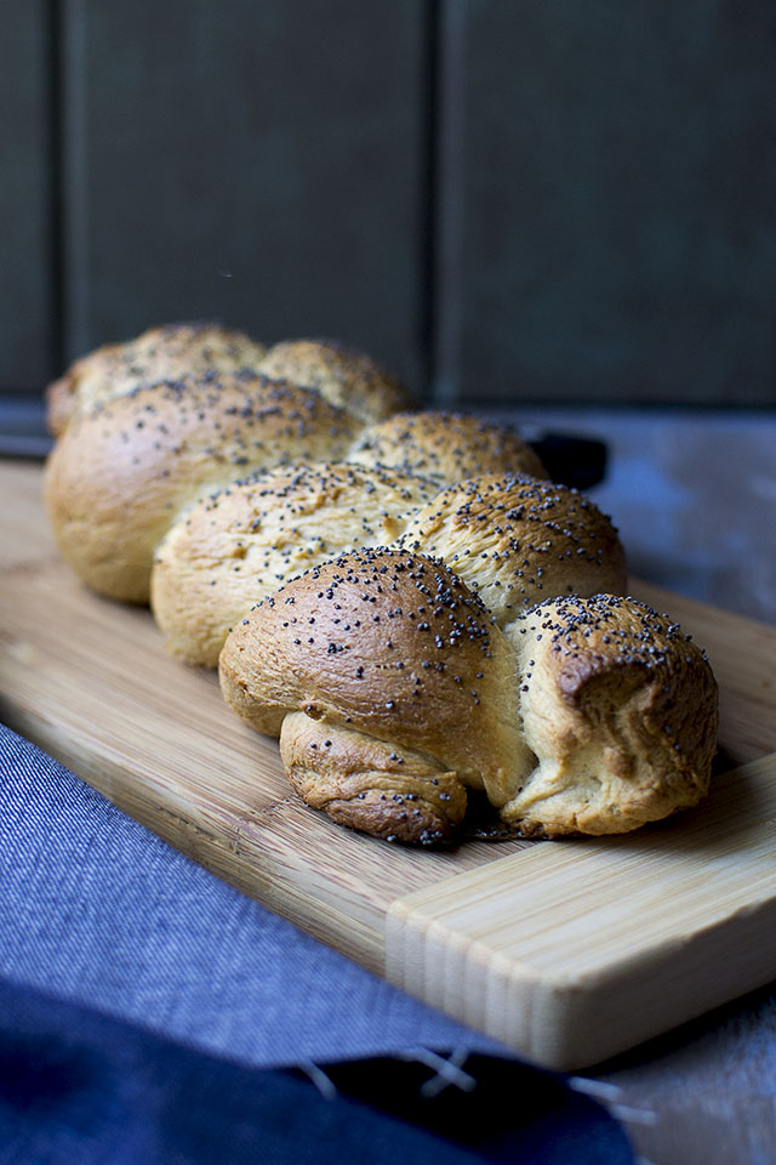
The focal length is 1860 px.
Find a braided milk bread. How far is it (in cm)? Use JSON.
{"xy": [220, 448], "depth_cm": 50.6}
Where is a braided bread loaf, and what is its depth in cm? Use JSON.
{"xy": [380, 587], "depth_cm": 40.8}
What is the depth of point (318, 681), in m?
0.402
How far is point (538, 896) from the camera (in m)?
0.369
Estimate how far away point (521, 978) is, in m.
0.346
